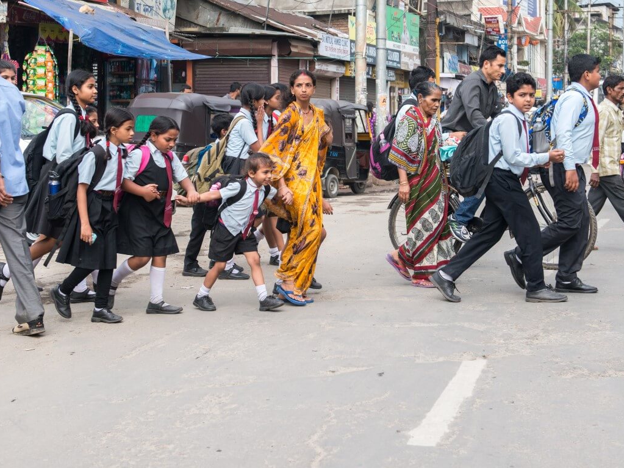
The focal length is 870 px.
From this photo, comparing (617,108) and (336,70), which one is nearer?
(617,108)

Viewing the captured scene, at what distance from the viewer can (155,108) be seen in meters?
14.9

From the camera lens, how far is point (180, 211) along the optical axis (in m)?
14.1

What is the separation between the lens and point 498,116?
21.9 ft

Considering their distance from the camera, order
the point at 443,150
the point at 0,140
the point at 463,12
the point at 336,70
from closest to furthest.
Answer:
1. the point at 0,140
2. the point at 443,150
3. the point at 336,70
4. the point at 463,12

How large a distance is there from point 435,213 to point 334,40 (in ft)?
62.5

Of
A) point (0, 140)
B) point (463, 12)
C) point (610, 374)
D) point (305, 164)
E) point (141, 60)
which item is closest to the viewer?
point (610, 374)

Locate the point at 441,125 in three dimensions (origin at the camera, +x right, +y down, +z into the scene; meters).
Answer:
(1.27, -1.06, 8.50)

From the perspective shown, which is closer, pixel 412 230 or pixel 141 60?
pixel 412 230

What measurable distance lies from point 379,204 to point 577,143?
8.38 metres

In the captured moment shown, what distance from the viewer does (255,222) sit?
8374mm

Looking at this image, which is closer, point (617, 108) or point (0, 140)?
point (0, 140)

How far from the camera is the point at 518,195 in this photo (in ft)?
21.9

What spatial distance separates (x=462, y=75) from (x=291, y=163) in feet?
89.6

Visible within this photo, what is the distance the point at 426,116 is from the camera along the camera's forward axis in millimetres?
7416

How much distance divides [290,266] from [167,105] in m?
8.74

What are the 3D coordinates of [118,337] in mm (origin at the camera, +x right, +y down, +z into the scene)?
(-1274, 683, 5768)

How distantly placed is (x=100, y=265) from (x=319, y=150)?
2.03m

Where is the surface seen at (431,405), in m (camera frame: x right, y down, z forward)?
(0.58, 0.83, 4.24)

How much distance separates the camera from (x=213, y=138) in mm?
15262

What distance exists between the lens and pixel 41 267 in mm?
8670

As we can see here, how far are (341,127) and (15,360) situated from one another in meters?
11.8

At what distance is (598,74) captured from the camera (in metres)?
7.09
